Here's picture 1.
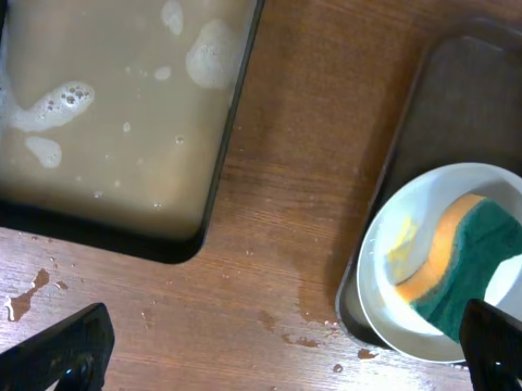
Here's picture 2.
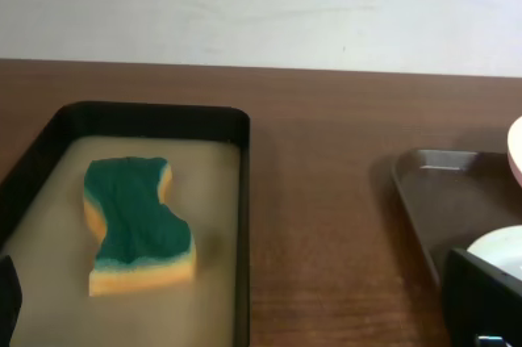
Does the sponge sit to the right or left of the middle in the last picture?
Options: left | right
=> left
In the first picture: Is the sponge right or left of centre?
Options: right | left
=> right
